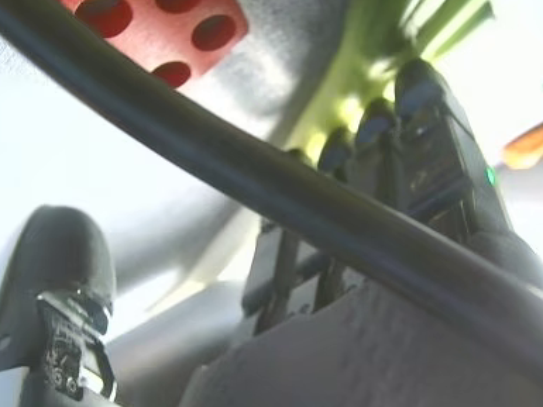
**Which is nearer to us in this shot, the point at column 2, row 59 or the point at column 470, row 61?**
I'd say the point at column 2, row 59.

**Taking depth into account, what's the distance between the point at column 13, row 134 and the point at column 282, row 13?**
Just about 3.6 inches.

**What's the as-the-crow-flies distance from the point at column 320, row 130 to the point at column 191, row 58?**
~3.0 inches

